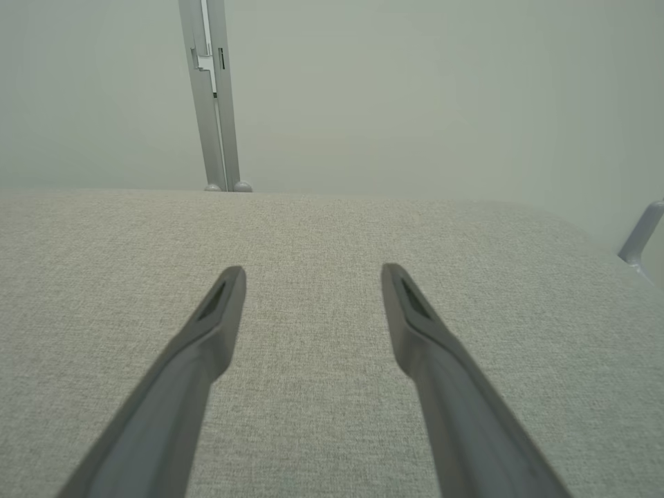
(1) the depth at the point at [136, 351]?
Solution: It's about 20.5 cm away.
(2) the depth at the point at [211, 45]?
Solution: It's about 60.4 cm away.
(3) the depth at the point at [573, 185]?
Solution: It's about 80.6 cm away.
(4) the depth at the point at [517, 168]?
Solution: It's about 77.5 cm away.
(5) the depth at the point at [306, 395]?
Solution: It's about 19.6 cm away.
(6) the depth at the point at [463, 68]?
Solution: It's about 66.1 cm away.
